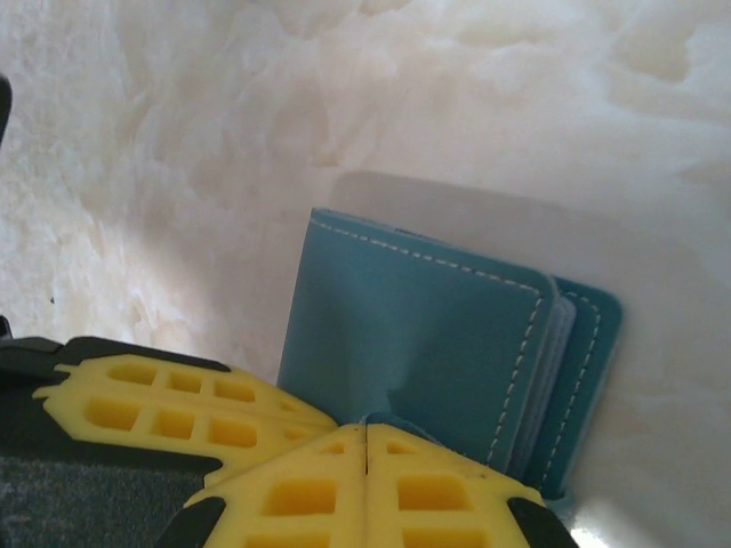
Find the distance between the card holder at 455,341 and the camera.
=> 3.7 inches
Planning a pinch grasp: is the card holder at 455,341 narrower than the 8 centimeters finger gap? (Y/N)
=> Y
